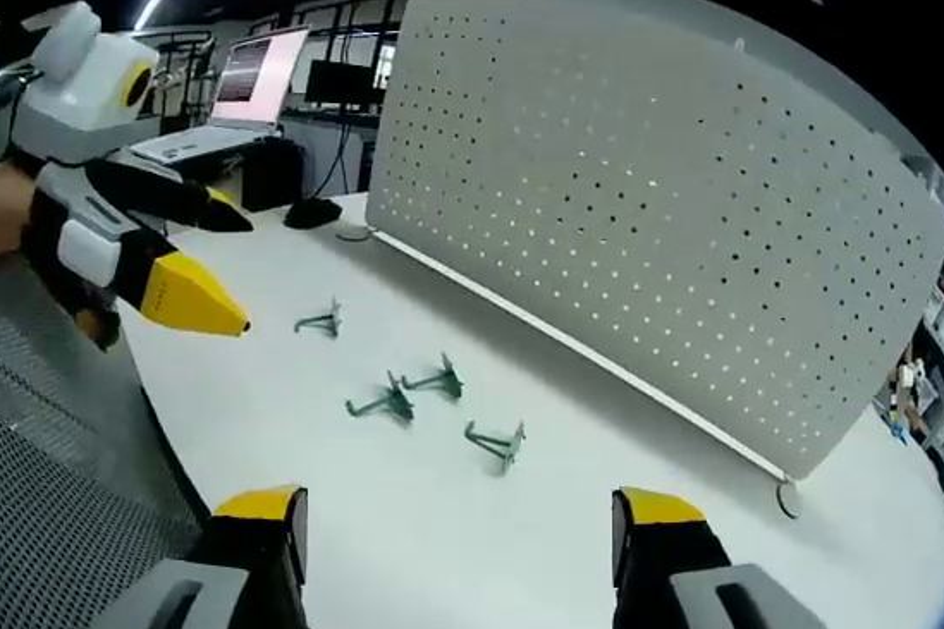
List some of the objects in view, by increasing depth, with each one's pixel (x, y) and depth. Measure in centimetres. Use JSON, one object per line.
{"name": "green plastic hook", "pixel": [506, 449], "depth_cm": 26.4}
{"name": "green plastic hook", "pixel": [394, 399], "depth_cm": 28.1}
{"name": "green plastic hook", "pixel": [447, 380], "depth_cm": 30.8}
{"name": "black computer mouse", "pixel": [305, 213], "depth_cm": 52.2}
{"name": "laptop", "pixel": [253, 85], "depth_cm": 58.8}
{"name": "black monitor", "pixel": [327, 81], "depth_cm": 222.5}

